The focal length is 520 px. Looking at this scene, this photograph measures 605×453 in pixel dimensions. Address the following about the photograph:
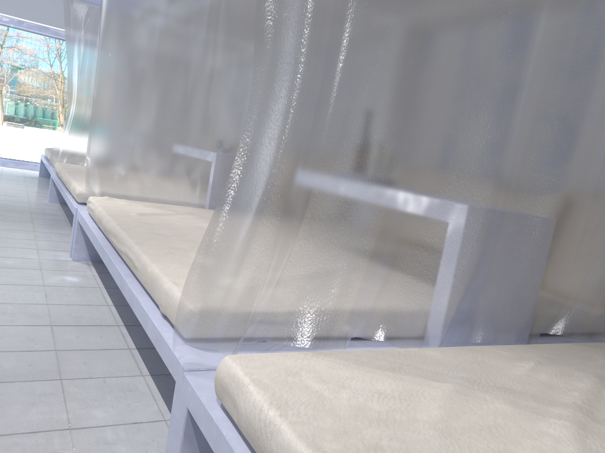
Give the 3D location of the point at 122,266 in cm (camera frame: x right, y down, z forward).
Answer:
(-66, 15, 192)

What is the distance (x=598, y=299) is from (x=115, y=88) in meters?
2.64

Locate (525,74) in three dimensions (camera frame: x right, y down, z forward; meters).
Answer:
(0.60, -0.41, 1.40)

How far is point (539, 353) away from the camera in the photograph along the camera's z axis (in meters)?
1.38

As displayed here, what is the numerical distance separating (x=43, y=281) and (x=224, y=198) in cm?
178

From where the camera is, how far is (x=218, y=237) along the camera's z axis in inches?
45.9

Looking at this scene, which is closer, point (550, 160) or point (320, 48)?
point (320, 48)

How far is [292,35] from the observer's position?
1.10 metres

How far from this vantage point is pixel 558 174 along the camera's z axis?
161cm

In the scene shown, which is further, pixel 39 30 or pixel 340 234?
pixel 39 30

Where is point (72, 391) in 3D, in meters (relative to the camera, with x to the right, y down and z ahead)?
(-0.68, 0.49, 1.56)

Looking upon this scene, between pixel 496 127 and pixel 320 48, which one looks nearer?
pixel 320 48

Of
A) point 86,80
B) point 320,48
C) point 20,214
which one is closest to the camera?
point 320,48

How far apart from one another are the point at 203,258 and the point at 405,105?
1.96ft

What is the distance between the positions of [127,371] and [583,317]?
157 cm

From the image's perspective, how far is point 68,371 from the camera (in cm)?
168

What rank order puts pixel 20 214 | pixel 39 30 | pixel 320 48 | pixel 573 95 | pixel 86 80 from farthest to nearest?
pixel 39 30
pixel 86 80
pixel 20 214
pixel 573 95
pixel 320 48

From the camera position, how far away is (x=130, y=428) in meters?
1.42

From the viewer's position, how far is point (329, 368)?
103 centimetres

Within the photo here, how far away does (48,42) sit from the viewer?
28.5 feet

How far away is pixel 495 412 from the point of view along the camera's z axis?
36.4 inches

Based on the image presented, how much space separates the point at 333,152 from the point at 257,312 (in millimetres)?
413

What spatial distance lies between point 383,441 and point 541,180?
3.72ft
